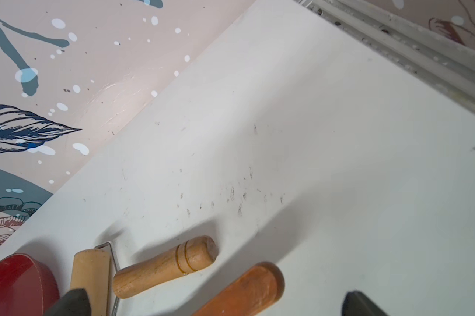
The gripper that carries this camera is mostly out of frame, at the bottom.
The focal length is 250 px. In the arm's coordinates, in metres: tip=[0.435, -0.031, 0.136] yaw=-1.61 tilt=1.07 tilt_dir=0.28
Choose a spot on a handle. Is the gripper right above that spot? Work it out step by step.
Handle: at (255, 290)
Spot straight below the gripper: (308, 310)
Error right in the image ≈ -0.023 m
Error up in the image ≈ 0.011 m
Image right, in the arm's axes = (cos(yaw), sin(yaw)) = (cos(-1.61), sin(-1.61)) = (-0.039, -0.999)
Image up, in the arm's axes = (-sin(yaw), cos(yaw)) = (0.999, -0.039)
Move = error right × image right + error up × image up = -0.023 × (-0.039, -0.999) + 0.011 × (0.999, -0.039) = (0.012, 0.023) m
Target = tip + move = (0.435, -0.031) + (0.012, 0.023) = (0.447, -0.008) m
Distance to move = √(0.012² + 0.023²) = 0.026 m
Lined up (within 0.02 m)? 0.026 ≥ 0.02, so no
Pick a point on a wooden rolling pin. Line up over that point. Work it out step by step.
Wooden rolling pin: at (189, 256)
Spot straight below the gripper: (308, 310)
Error right in the image ≈ -0.096 m
Error up in the image ≈ 0.040 m
Image right, in the arm's axes = (cos(yaw), sin(yaw)) = (cos(-1.61), sin(-1.61)) = (-0.039, -0.999)
Image up, in the arm's axes = (-sin(yaw), cos(yaw)) = (0.999, -0.039)
Move = error right × image right + error up × image up = -0.096 × (-0.039, -0.999) + 0.040 × (0.999, -0.039) = (0.044, 0.094) m
Target = tip + move = (0.435, -0.031) + (0.044, 0.094) = (0.479, 0.063) m
Distance to move = √(0.044² + 0.094²) = 0.104 m
Lined up to begin with (within 0.02 m)? 0.104 ≥ 0.02, so no
